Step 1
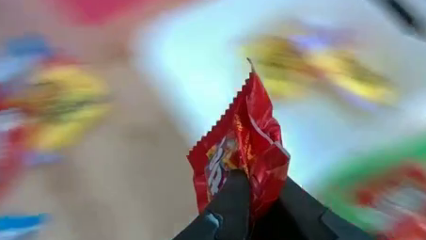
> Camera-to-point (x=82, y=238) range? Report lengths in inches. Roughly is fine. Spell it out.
Nine inches
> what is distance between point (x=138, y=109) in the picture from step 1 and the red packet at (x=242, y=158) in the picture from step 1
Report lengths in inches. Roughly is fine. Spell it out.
Seven inches
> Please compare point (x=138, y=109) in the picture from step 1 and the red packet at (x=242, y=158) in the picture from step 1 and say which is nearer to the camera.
The red packet at (x=242, y=158) in the picture from step 1
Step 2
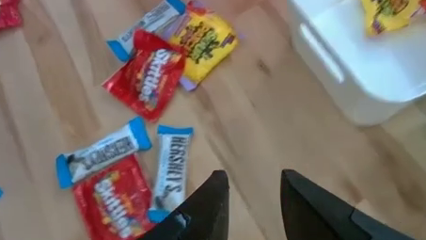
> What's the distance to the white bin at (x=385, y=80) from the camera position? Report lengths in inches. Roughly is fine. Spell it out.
Eleven inches
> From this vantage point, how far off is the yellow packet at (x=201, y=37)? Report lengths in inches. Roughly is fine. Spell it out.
Twelve inches
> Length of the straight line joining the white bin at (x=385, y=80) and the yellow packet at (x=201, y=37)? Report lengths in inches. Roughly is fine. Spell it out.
Seven inches
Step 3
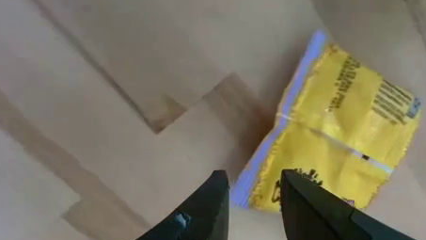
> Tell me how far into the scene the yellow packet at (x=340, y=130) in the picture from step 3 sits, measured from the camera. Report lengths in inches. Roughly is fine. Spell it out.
Five inches
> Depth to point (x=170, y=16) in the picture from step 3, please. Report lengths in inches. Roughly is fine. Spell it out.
Five inches
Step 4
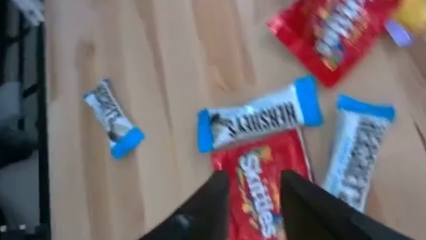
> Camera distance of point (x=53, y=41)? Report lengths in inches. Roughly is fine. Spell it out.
Sixteen inches
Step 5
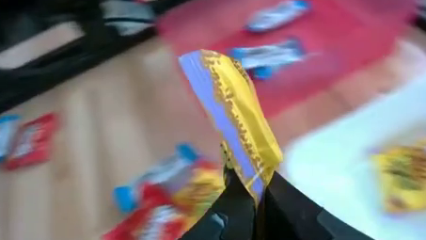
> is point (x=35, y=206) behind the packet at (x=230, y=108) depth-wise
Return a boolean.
True
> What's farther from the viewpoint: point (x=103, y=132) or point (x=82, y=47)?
Point (x=82, y=47)
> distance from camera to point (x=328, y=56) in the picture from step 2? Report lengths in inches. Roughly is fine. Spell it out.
Nine inches
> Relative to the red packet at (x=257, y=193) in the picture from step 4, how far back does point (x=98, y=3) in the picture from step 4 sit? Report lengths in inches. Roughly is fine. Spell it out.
Seven inches
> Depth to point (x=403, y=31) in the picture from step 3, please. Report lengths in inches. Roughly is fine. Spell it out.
Six inches
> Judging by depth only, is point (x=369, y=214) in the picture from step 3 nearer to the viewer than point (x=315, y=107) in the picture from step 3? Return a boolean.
False
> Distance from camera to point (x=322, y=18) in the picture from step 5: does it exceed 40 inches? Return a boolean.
False
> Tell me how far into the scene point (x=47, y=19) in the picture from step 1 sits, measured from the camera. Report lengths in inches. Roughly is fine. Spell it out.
Twelve inches
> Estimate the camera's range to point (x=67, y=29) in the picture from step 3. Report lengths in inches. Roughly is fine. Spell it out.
Five inches
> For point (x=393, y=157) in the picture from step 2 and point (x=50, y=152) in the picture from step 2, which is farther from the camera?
Point (x=50, y=152) in the picture from step 2
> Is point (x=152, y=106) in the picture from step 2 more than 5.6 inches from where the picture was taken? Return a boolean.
True
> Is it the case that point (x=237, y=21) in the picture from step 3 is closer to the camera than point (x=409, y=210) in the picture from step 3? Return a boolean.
True
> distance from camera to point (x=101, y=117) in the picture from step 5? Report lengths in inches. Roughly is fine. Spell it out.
Seventeen inches
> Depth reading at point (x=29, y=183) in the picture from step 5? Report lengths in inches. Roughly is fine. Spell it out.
Sixteen inches
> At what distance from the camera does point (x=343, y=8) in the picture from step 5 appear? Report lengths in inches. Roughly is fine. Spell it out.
Sixteen inches
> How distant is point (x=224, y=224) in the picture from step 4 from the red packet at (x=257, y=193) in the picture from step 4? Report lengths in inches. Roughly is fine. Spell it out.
Six inches
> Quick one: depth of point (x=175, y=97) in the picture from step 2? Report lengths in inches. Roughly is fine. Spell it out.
Twelve inches
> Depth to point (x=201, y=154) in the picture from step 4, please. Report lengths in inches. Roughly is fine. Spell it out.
Ten inches
